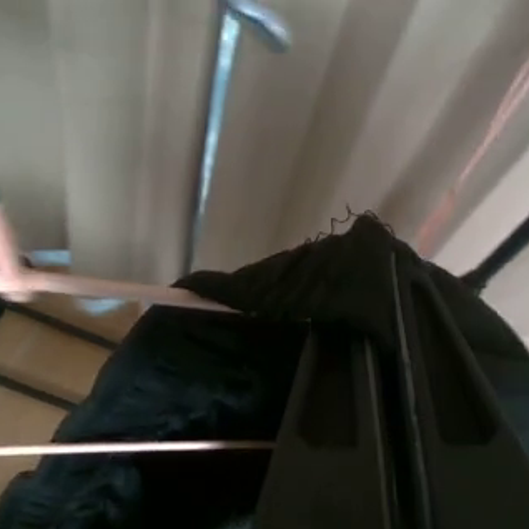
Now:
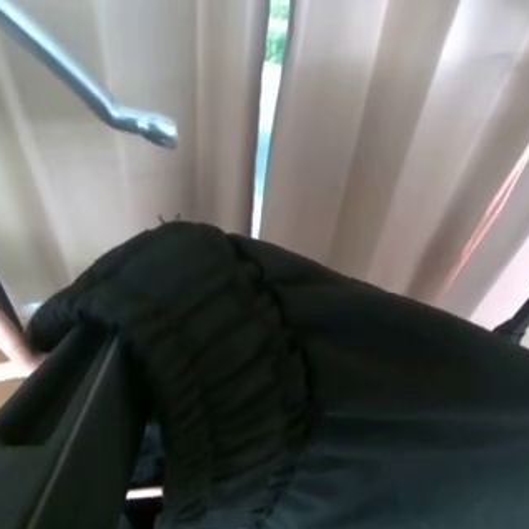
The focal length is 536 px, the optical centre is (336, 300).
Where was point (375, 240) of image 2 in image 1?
[337, 177]
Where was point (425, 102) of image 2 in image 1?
[408, 24]
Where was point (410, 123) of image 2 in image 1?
[388, 48]
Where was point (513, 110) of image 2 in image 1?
[500, 45]
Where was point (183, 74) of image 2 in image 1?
out of view
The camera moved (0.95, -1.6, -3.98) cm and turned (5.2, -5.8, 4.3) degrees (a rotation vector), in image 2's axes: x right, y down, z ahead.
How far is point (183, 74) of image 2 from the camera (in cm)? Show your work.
Same point in image 1: out of view, so can't triangulate
Depth by eye ≈ 67.1 cm
